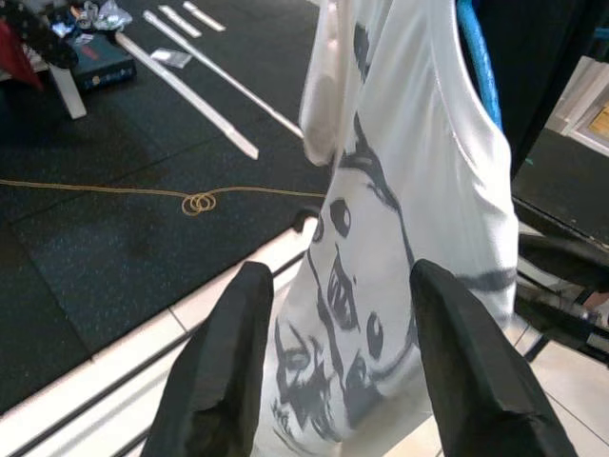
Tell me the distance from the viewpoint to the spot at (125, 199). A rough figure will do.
101 cm
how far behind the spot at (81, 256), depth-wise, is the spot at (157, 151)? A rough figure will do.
25 cm
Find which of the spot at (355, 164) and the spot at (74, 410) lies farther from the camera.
the spot at (74, 410)
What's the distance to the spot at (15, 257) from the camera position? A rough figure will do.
87 cm
